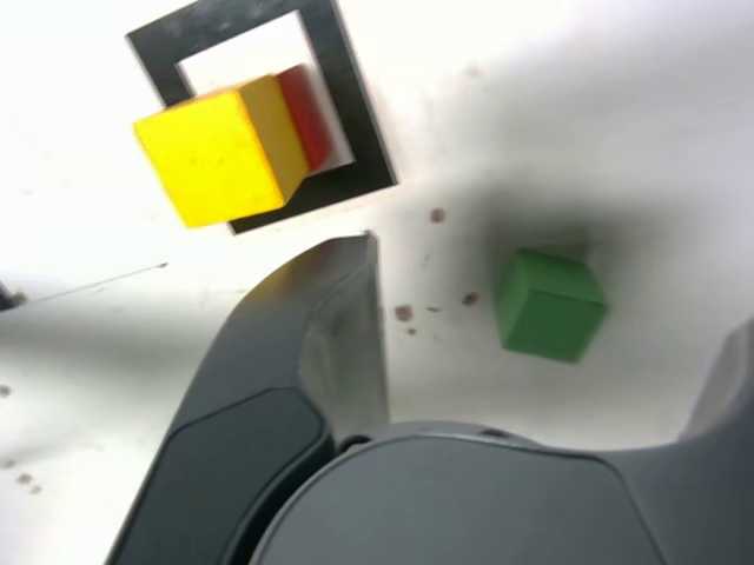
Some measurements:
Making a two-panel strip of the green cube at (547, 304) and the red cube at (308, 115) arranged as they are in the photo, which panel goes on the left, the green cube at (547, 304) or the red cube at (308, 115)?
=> the red cube
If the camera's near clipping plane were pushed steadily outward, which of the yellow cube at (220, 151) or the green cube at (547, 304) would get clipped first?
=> the yellow cube
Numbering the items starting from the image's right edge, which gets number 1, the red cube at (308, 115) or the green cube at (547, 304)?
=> the green cube
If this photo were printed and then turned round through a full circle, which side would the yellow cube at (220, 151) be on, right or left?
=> left
